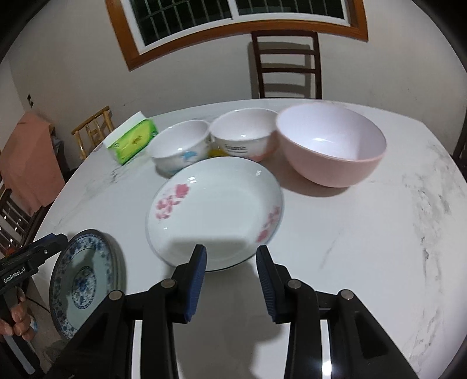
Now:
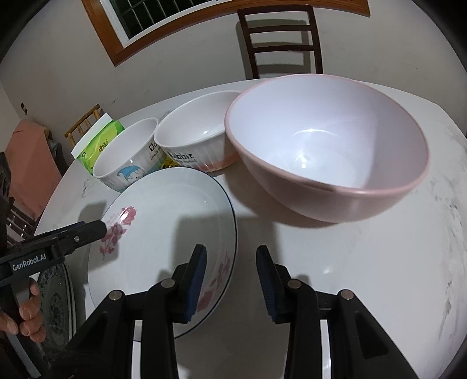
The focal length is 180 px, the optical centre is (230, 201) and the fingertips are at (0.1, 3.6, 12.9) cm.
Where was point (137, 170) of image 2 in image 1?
[195, 155]
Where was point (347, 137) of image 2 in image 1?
[342, 146]
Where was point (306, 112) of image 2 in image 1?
[316, 129]
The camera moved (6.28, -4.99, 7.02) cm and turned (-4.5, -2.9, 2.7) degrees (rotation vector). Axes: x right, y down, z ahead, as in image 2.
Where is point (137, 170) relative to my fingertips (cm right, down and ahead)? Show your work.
Match in image 1: (195, 155)
Lens distortion: too large to triangulate
Depth by eye: about 18.2 cm
Right of the camera: about -10.5 cm
Down from the camera: about -3.6 cm
From the fingertips = (right, down, depth) - fingertips = (-10.5, -3.6, 18.2) - (0.1, 3.6, 12.9) = (-10.6, -7.2, 5.3) cm
Is that point where the fingertips would close? no
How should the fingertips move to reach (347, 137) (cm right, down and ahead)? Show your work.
Match in image 1: (342, 146)
Lens distortion: too large to triangulate
Depth by eye: about 15.0 cm
Right of the camera: about 12.3 cm
Down from the camera: about -6.7 cm
From the fingertips = (right, down, depth) - fingertips = (12.3, -6.7, 15.0) - (0.1, 3.6, 12.9) = (12.2, -10.3, 2.1) cm
Is that point where the fingertips would close? no
